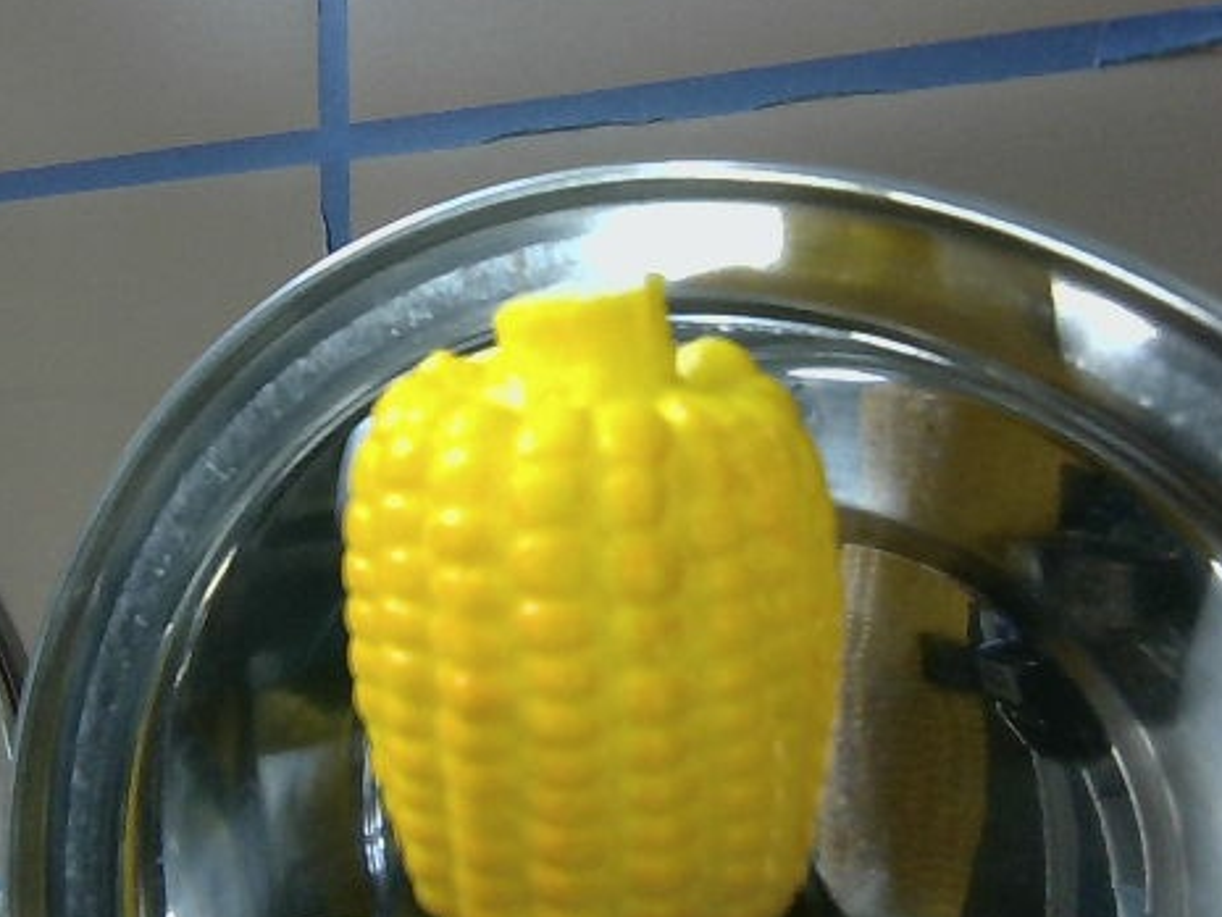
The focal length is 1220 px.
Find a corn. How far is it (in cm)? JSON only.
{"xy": [587, 663], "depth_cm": 12.0}
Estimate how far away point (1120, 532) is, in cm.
18.7
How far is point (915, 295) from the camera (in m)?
0.169
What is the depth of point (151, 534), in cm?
21.0
